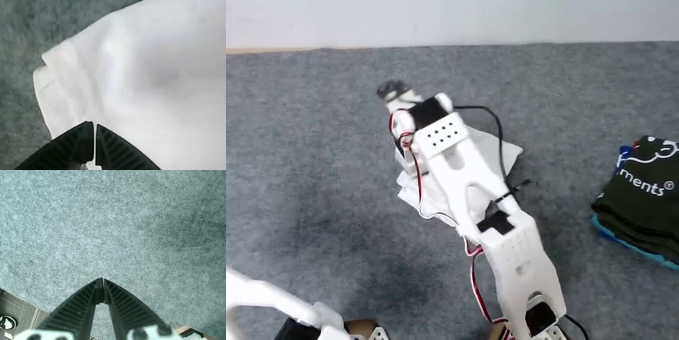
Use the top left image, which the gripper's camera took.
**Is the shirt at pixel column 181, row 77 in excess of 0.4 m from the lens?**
No.

